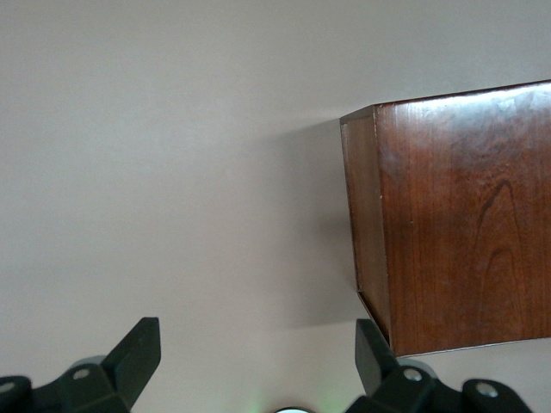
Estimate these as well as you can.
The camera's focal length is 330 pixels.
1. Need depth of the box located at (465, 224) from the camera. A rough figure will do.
Roughly 0.43 meters from the viewpoint.
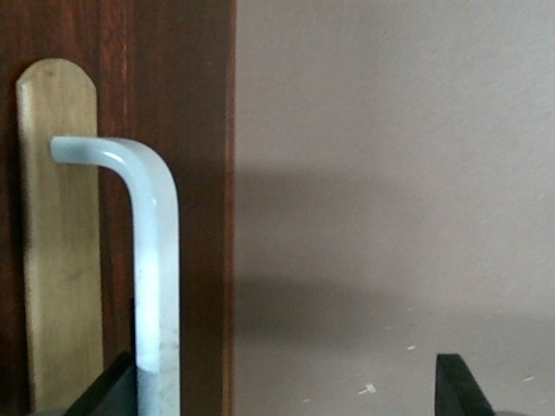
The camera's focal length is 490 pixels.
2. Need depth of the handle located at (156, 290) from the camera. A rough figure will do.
Roughly 0.13 meters from the viewpoint.
